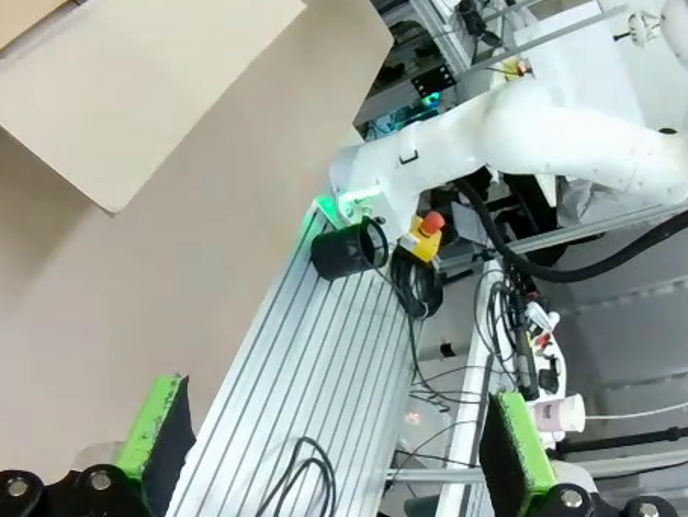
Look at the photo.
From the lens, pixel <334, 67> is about 80.7 cm away.
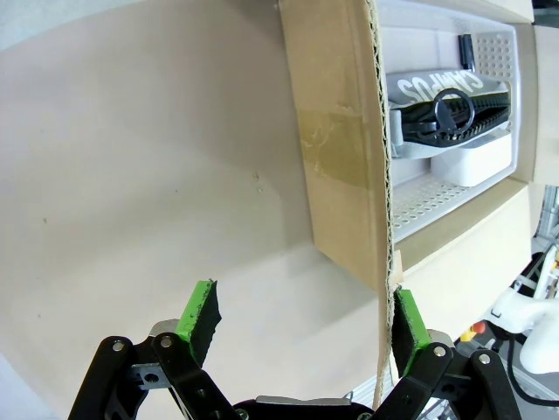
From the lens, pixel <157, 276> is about 27.5 cm away.
